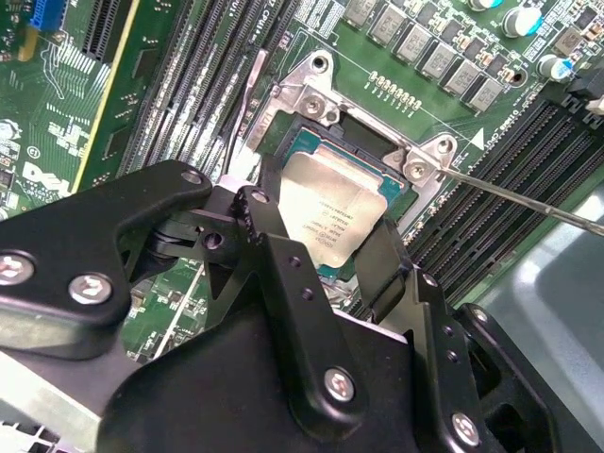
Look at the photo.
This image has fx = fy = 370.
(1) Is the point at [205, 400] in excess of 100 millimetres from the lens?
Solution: No
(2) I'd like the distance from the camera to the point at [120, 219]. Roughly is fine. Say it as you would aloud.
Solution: Seventy-six millimetres
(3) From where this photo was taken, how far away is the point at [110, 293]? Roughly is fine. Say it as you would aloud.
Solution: Sixty-one millimetres
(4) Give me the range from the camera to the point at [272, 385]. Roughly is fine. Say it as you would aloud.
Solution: Sixty-four millimetres
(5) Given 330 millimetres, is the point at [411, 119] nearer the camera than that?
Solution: Yes
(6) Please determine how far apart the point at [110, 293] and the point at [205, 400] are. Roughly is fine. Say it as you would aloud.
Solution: Twenty-three millimetres
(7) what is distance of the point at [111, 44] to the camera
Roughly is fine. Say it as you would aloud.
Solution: One hundred twenty-four millimetres
